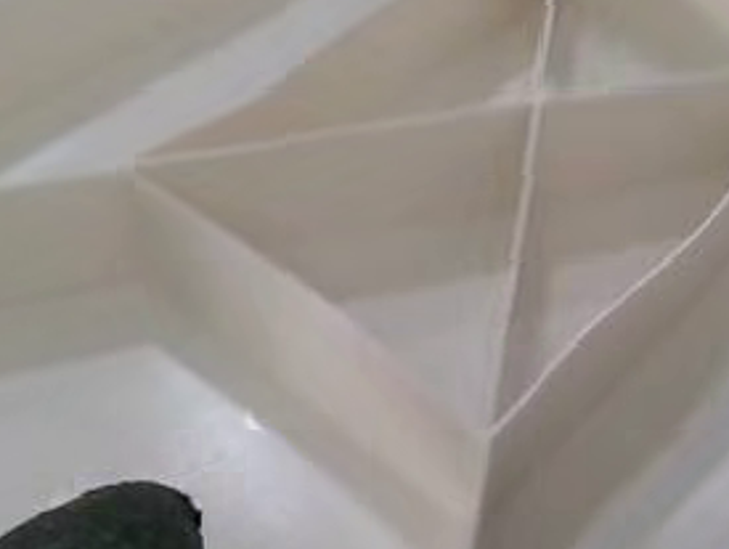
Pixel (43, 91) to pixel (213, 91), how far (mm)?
Roughly 36 millimeters
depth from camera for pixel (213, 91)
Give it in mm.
Roughly 245 millimeters
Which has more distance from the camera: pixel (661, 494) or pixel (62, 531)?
Pixel (661, 494)
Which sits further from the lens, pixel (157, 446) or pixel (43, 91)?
Pixel (43, 91)
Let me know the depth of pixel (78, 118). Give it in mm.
Roughly 237 millimeters
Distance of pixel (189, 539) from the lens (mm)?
Roughly 94 millimeters
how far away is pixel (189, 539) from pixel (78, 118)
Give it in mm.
Roughly 160 millimeters
